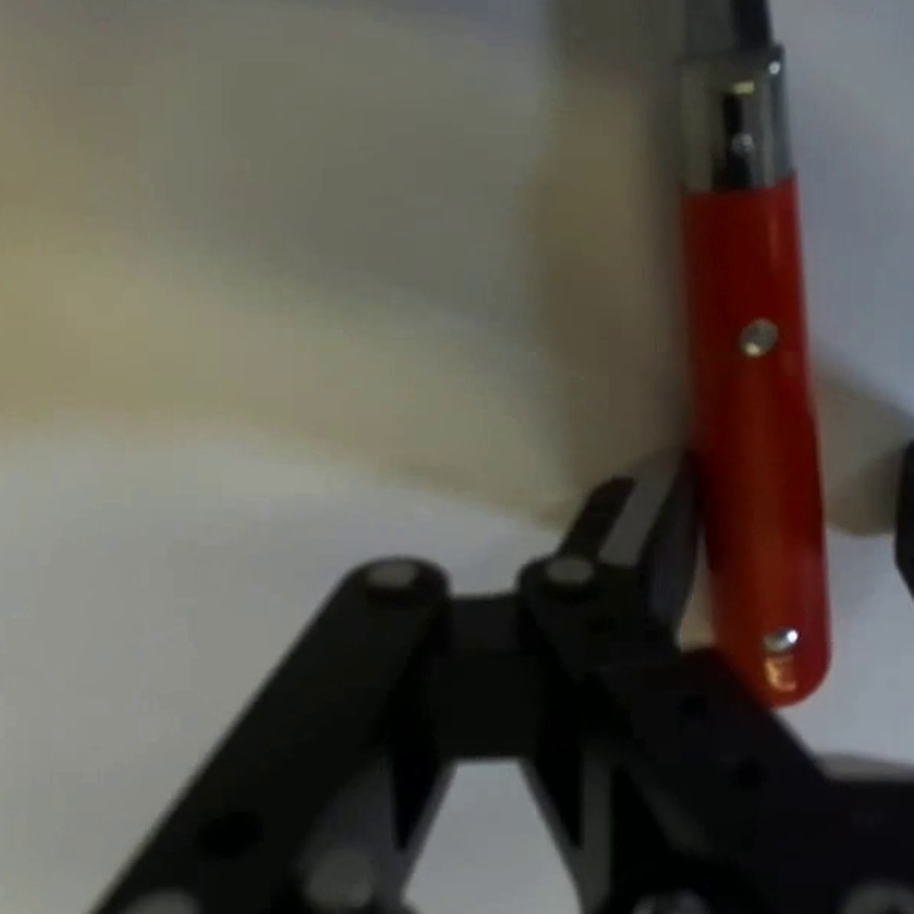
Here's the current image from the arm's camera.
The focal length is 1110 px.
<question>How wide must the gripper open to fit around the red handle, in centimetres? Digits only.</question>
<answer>1.6</answer>
